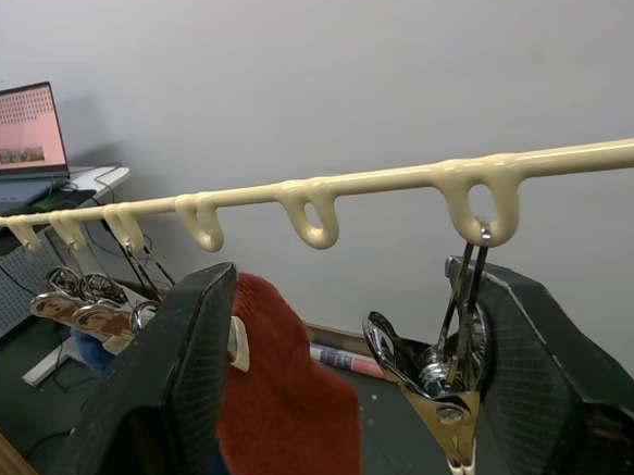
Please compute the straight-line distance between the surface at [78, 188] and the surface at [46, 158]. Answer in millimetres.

168 millimetres

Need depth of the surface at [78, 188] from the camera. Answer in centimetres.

100.5 centimetres

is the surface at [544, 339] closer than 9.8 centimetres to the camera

Yes

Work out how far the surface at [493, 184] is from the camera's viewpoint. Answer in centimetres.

9.1 centimetres

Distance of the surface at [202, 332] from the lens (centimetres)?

7.6 centimetres

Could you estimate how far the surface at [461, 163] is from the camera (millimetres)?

92 millimetres

